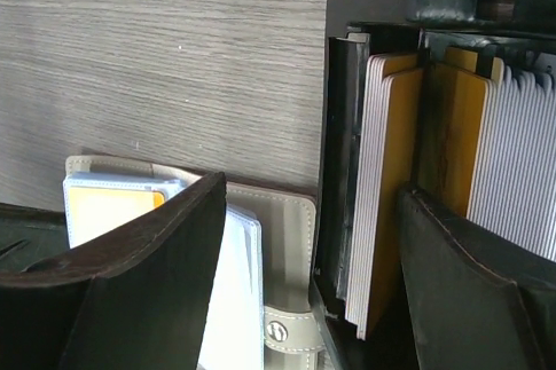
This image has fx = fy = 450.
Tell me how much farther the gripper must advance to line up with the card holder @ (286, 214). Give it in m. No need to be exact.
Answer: 0.02 m
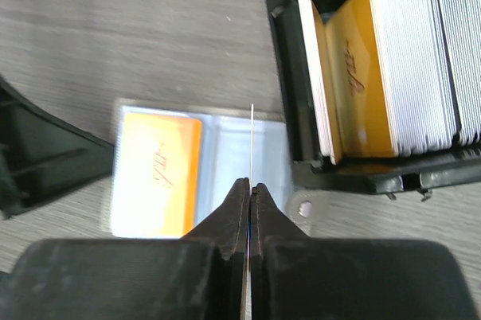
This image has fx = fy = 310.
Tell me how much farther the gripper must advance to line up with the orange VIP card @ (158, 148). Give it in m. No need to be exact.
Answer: 0.06 m
